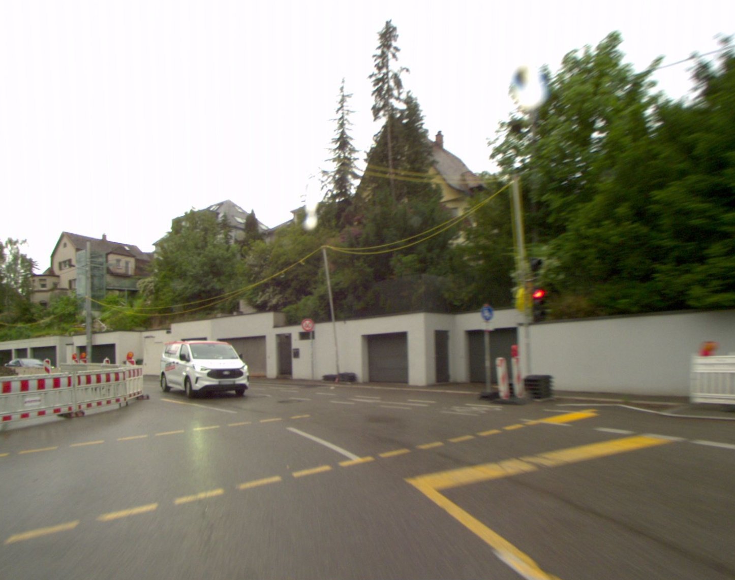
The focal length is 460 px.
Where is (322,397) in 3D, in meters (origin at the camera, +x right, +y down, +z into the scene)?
(-1.57, 3.62, 15.02)

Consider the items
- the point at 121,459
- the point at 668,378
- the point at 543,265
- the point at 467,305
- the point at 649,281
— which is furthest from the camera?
the point at 467,305

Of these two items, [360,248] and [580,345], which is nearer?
[580,345]

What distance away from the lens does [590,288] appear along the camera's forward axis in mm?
13984

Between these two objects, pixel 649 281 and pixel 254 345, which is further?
pixel 254 345

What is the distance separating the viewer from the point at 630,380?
12.4 metres

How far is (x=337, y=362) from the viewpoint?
67.1ft

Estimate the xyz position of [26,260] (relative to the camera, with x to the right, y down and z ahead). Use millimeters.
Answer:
(-41414, -3496, 53697)

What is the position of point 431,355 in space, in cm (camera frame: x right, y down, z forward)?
(235, 256, 1763)

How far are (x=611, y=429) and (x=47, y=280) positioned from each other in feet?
228

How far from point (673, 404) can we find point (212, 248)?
115ft

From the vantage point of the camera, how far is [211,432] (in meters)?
8.85

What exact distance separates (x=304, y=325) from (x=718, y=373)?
15789 mm

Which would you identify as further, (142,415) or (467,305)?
(467,305)

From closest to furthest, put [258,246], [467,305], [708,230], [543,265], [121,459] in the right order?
1. [121,459]
2. [708,230]
3. [543,265]
4. [467,305]
5. [258,246]

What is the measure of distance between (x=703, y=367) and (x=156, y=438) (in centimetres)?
1077

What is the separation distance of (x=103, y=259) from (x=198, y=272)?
1989cm

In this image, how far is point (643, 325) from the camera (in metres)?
12.4

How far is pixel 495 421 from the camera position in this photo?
950 centimetres

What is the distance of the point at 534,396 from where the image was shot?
38.9ft

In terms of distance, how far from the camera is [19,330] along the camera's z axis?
48.3 m

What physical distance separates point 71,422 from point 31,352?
3776 cm

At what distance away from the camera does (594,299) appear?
43.8 feet
